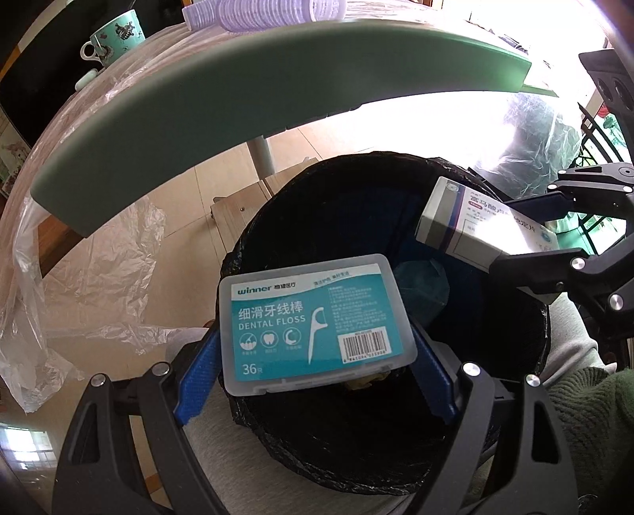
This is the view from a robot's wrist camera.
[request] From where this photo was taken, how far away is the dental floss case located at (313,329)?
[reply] 9.4 cm
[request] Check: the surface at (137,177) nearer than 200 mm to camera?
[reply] yes
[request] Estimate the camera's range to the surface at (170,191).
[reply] 106.2 cm
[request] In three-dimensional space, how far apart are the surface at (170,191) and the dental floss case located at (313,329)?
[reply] 127.1 cm
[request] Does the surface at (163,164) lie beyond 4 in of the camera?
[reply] no
